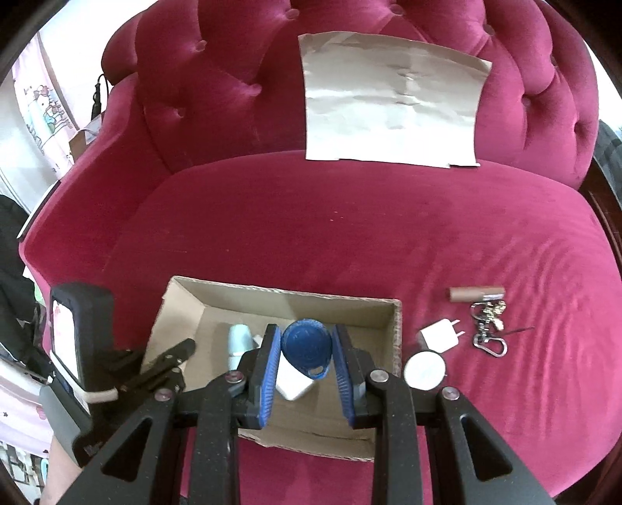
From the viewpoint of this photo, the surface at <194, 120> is 399 millimetres away.
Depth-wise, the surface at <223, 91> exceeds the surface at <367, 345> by 133 millimetres.
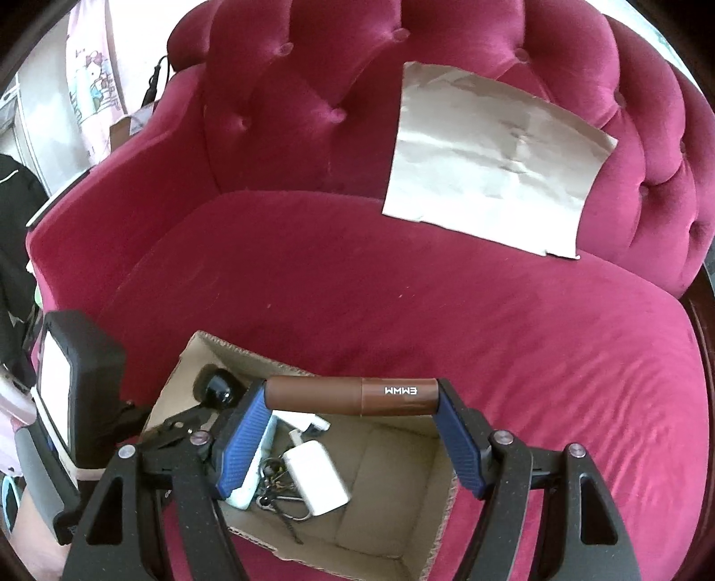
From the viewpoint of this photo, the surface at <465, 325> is 264 millimetres away.
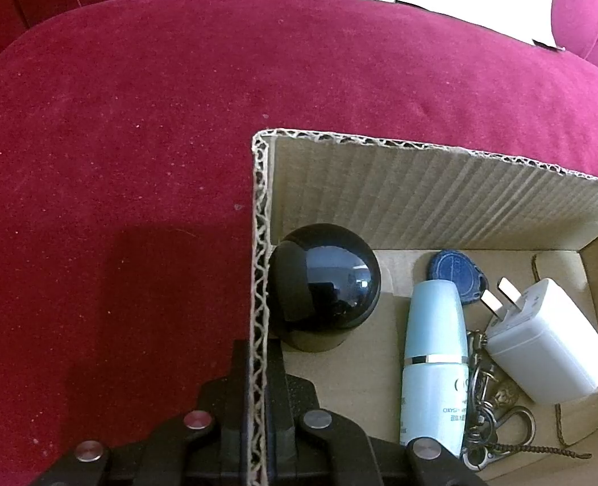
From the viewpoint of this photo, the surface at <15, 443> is 95 millimetres away.
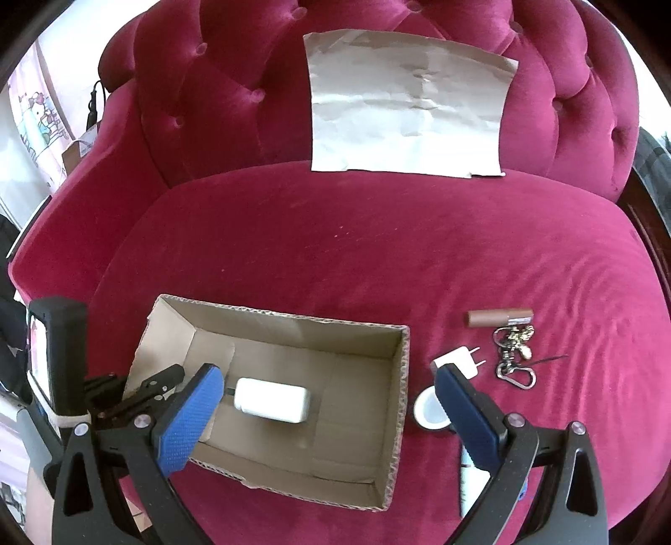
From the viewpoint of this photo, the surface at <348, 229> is 297 millimetres away.
